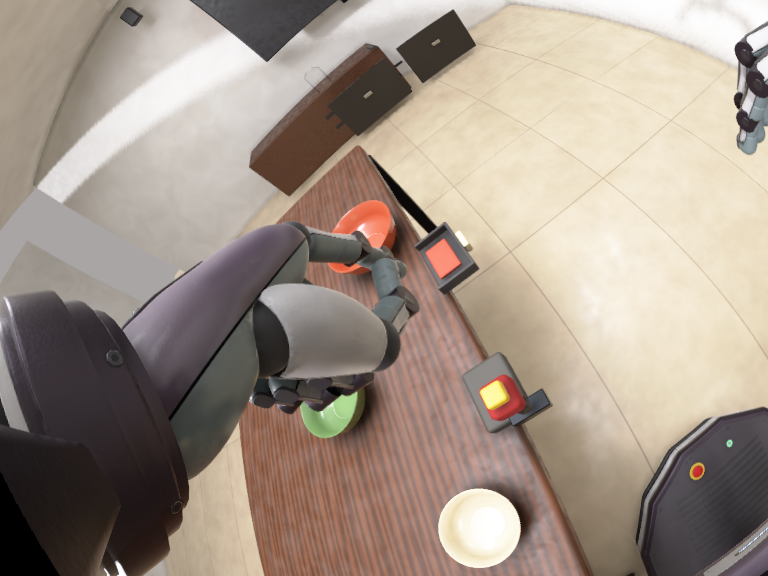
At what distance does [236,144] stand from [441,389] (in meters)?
3.340

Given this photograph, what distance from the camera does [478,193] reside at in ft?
5.417

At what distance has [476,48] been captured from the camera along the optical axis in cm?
233.9

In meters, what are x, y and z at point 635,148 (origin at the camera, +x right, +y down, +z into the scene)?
(1.232, -0.684, 1.142)

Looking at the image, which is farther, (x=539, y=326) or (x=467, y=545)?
(x=539, y=326)

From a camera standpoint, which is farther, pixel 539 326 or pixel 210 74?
pixel 210 74

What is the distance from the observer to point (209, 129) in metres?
2.673

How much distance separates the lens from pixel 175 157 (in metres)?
2.729

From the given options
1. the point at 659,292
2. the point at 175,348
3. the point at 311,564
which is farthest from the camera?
the point at 659,292

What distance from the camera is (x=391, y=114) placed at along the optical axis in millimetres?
2630

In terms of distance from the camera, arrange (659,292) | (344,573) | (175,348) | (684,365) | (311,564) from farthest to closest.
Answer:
(659,292) > (684,365) > (311,564) > (344,573) > (175,348)

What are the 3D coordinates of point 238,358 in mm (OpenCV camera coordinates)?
(-33, 16, 67)

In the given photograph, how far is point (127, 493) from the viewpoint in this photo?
3.1cm

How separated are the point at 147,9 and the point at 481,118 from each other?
311.1 cm

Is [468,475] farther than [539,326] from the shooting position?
No

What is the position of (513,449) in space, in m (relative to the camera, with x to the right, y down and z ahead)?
(0.182, 0.228, 0.391)

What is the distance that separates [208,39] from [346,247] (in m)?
3.323

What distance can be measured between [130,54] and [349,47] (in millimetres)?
2171

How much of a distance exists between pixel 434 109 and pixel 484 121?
572 mm

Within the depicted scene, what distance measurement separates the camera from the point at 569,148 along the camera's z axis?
54.69 inches

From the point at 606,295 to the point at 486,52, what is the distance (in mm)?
2403

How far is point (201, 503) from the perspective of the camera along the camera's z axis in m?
2.055

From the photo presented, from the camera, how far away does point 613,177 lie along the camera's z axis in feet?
3.877
